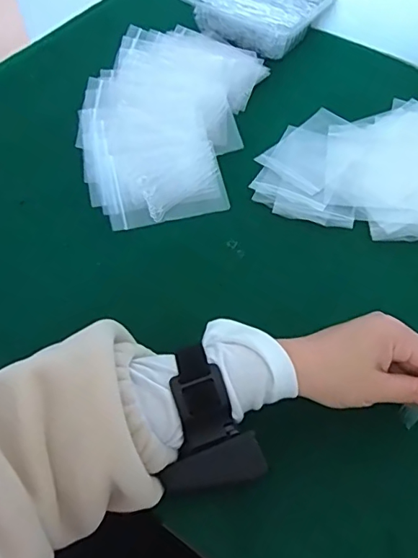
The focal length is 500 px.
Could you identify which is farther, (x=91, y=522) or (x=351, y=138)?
(x=351, y=138)

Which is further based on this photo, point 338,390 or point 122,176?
point 122,176

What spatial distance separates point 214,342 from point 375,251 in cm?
22.2

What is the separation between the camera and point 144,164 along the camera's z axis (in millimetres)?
515

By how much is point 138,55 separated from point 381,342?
0.427m

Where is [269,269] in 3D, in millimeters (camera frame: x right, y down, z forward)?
(62, -9, 506)

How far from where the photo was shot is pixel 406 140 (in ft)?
1.771

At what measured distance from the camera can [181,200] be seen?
1.664 feet

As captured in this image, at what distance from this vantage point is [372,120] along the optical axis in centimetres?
57.0

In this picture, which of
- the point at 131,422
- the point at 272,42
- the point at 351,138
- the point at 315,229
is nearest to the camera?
the point at 131,422

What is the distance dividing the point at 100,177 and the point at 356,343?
1.012 feet

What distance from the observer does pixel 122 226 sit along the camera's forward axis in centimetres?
49.6

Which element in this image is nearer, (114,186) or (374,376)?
(374,376)

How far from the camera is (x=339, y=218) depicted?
493 mm

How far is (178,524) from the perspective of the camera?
397 millimetres

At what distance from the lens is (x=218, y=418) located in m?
0.354

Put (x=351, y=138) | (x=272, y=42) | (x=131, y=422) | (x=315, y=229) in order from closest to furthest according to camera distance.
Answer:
(x=131, y=422) → (x=315, y=229) → (x=351, y=138) → (x=272, y=42)

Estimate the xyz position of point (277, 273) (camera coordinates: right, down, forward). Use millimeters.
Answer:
(70, -6, 507)

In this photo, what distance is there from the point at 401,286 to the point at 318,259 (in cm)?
8.7

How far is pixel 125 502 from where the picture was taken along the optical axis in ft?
1.086

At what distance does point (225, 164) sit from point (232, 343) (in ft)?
0.787

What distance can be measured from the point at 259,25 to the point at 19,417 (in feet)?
1.750

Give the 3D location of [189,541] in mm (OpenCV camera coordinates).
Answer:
(-15, 203, 394)
